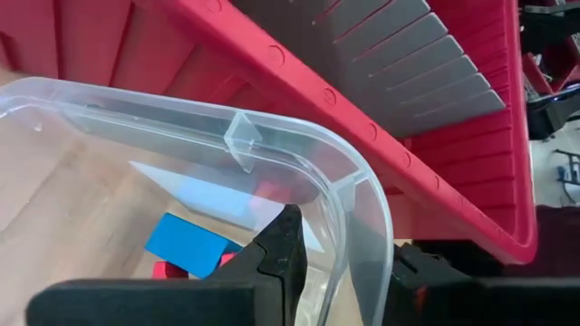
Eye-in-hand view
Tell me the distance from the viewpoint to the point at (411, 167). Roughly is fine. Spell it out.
seven inches

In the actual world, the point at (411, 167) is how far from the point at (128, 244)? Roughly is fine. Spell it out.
nine inches

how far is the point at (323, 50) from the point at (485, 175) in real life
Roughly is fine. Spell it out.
nine inches

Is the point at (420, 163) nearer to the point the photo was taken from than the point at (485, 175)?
yes

